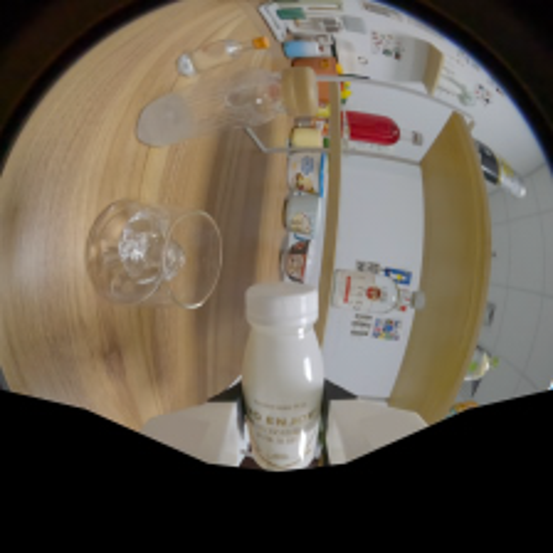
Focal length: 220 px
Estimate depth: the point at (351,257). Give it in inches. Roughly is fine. approx. 75 in
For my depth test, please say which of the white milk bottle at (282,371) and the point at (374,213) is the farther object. the point at (374,213)
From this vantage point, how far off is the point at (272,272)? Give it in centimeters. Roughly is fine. approx. 57 cm
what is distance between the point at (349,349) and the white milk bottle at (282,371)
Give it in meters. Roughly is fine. approx. 2.10 m
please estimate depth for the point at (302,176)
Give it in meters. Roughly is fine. approx. 0.55 m
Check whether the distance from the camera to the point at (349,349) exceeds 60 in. yes
